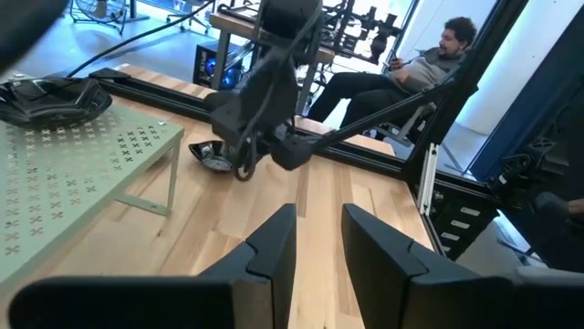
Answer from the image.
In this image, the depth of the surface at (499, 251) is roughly 211 cm.
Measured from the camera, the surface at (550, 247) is 211 cm away.
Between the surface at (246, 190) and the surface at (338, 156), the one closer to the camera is the surface at (246, 190).
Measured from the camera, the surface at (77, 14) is 352 cm away.
